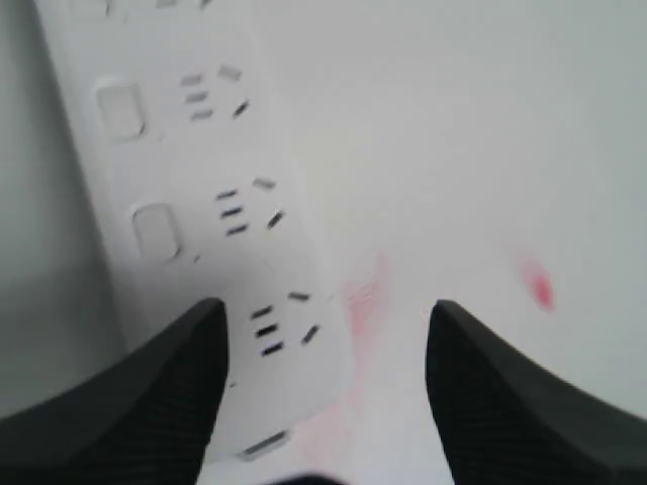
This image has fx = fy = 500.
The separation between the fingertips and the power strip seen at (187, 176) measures 3 inches.
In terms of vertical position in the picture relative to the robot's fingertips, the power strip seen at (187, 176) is further up.
